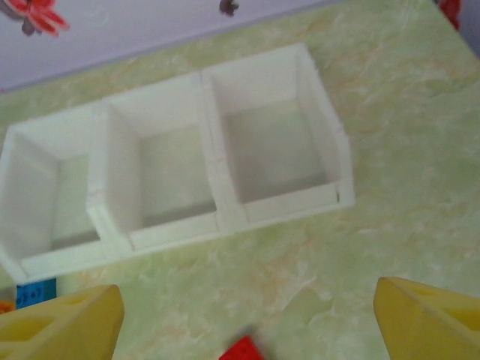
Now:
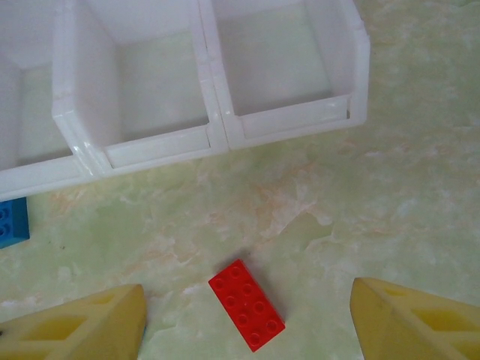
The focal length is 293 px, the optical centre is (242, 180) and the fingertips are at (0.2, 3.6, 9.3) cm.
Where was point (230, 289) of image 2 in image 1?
out of view
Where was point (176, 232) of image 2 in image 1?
[189, 308]
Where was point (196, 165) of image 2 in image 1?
[206, 244]
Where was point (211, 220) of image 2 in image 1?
[220, 296]
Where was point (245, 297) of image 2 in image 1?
out of view
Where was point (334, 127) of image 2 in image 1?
[328, 209]
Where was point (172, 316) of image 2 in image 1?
out of view
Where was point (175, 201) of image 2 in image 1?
[189, 278]
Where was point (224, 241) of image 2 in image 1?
[233, 316]
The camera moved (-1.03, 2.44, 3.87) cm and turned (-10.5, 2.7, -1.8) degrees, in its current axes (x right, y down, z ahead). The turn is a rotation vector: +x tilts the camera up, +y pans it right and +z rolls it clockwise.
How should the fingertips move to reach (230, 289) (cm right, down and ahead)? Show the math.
In image 1: out of view, so can't triangulate
Depth ≈ 23.4 cm
Right of the camera = (x − centre x) × depth ÷ focal length = (230 − 242) × 23.4 ÷ 293 = -1.0 cm
Down from the camera = (y − centre y) × depth ÷ focal length = (289 − 180) × 23.4 ÷ 293 = 8.7 cm
From the fingertips = (right, down, depth) − fingertips = (-1.0, 8.7, 23.4) − (0.2, 3.6, 9.3) = (-1.2, 5.1, 14.1) cm
Between the fingers? no
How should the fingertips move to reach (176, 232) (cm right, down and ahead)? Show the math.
In image 1: (189, 308)
Lens distortion: small, but the point shifts too little to triangulate reliably
Depth ≈ 27.2 cm
Right of the camera = (x − centre x) × depth ÷ focal length = (176 − 242) × 27.2 ÷ 293 = -6.1 cm
Down from the camera = (y − centre y) × depth ÷ focal length = (232 − 180) × 27.2 ÷ 293 = 4.8 cm
From the fingertips = (right, down, depth) − fingertips = (-6.1, 4.8, 27.2) − (0.2, 3.6, 9.3) = (-6.3, 1.2, 17.9) cm
Between the fingers? no
